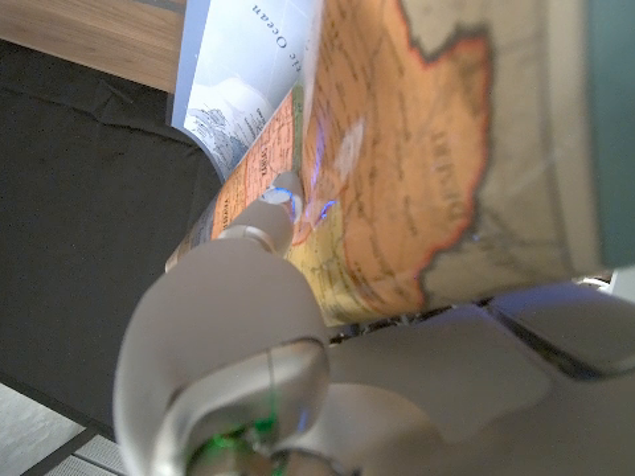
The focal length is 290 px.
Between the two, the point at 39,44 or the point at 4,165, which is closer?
the point at 39,44

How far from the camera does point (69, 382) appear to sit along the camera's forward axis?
0.790 metres

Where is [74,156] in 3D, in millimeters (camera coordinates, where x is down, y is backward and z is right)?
(-203, -780, -664)

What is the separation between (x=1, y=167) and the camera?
811mm

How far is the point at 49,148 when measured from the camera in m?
0.788

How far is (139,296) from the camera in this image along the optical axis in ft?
2.510

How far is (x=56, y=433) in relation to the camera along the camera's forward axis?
56.21 inches

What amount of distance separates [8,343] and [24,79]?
69.8 centimetres

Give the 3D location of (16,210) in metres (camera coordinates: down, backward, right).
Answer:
(-0.071, -0.811, -0.872)

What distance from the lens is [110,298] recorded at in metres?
0.775

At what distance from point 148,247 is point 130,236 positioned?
2.42 inches

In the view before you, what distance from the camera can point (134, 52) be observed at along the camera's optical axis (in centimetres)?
52.1

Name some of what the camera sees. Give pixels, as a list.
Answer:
- map [409,146]

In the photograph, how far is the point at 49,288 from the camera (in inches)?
31.53

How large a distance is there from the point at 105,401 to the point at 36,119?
74.3cm

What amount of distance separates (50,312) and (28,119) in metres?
0.501

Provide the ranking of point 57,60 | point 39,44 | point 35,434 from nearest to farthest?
point 39,44
point 57,60
point 35,434

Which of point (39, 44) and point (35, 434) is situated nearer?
point (39, 44)
